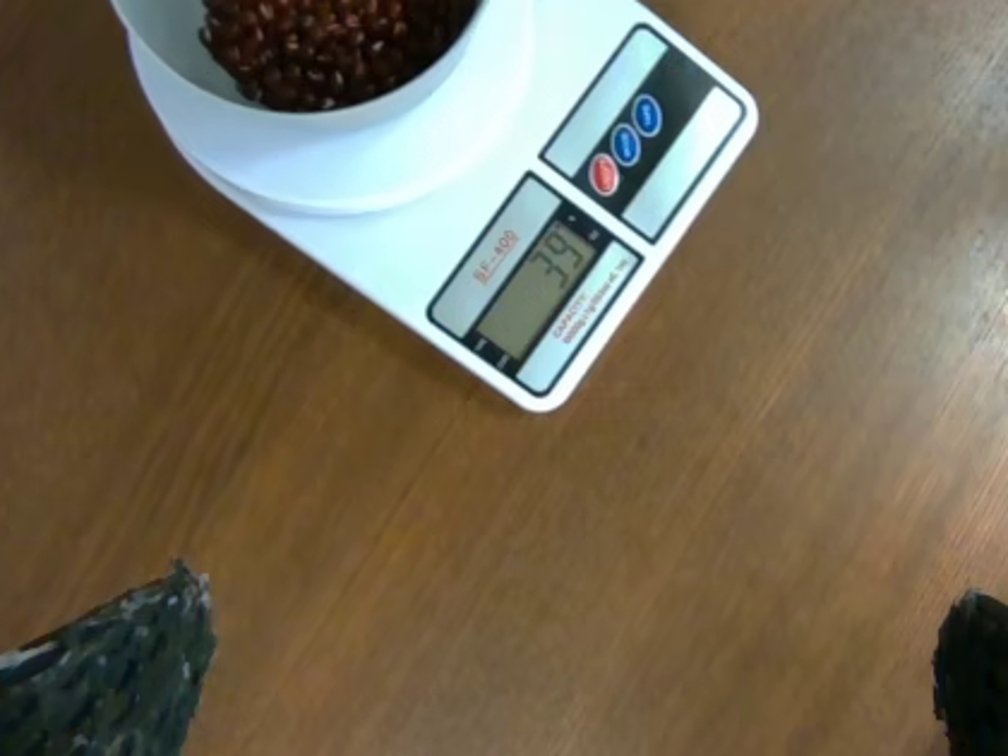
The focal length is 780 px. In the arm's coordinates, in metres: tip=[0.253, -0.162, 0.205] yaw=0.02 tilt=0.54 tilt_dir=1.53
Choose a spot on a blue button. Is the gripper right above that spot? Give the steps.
Blue button: at (646, 109)
Going straight down, the gripper lands at: (563, 483)
Gap right in the image ~ 0.031 m
Gap up in the image ~ 0.146 m
Image right, in the arm's axes = (cos(yaw), sin(yaw)) = (cos(0.02), sin(0.02)) = (1.000, 0.020)
Image up, in the arm's axes = (-sin(yaw), cos(yaw)) = (-0.020, 1.000)
Move = gap right * image right + gap up * image up = 0.031 * (1.000, 0.020) + 0.146 * (-0.020, 1.000) = (0.028, 0.147) m
Goal = tip + move = (0.253, -0.162) + (0.028, 0.147) = (0.281, -0.015) m
Length of the move = sqrt(0.028**2 + 0.147**2) = 0.150 m
Lined up (within 0.02 m)? 0.150 >= 0.02, so no
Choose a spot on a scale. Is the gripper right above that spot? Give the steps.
Scale: at (498, 210)
Going straight down, the gripper lands at: (563, 483)
Gap right in the image ~ -0.026 m
Gap up in the image ~ 0.104 m
Image right, in the arm's axes = (cos(yaw), sin(yaw)) = (cos(0.02), sin(0.02)) = (1.000, 0.020)
Image up, in the arm's axes = (-sin(yaw), cos(yaw)) = (-0.020, 1.000)
Move = gap right * image right + gap up * image up = -0.026 * (1.000, 0.020) + 0.104 * (-0.020, 1.000) = (-0.028, 0.103) m
Goal = tip + move = (0.253, -0.162) + (-0.028, 0.103) = (0.225, -0.059) m
Length of the move = sqrt((-0.028)**2 + 0.103**2) = 0.107 m
Lined up (within 0.02 m)? 0.107 >= 0.02, so no
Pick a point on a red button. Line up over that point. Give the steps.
Red button: at (603, 171)
Going straight down, the gripper lands at: (563, 483)
Gap right in the image ~ 0.014 m
Gap up in the image ~ 0.121 m
Image right, in the arm's axes = (cos(yaw), sin(yaw)) = (cos(0.02), sin(0.02)) = (1.000, 0.020)
Image up, in the arm's axes = (-sin(yaw), cos(yaw)) = (-0.020, 1.000)
Move = gap right * image right + gap up * image up = 0.014 * (1.000, 0.020) + 0.121 * (-0.020, 1.000) = (0.012, 0.121) m
Goal = tip + move = (0.253, -0.162) + (0.012, 0.121) = (0.265, -0.041) m
Length of the move = sqrt(0.012**2 + 0.121**2) = 0.122 m
Lined up to begin with (within 0.02 m)? 0.122 >= 0.02, so no
